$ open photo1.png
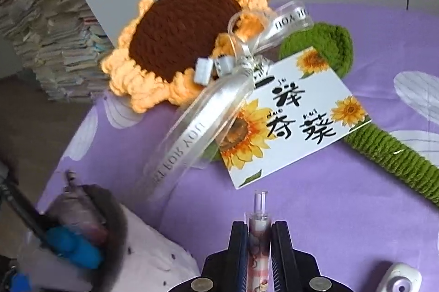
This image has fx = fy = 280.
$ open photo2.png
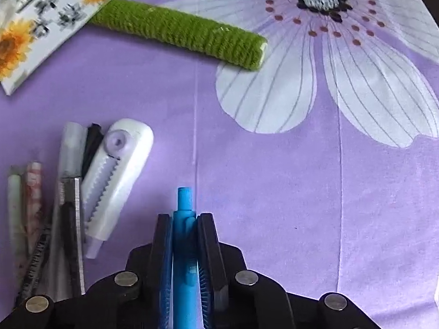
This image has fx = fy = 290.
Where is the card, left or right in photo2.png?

left

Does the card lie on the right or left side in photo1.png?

right

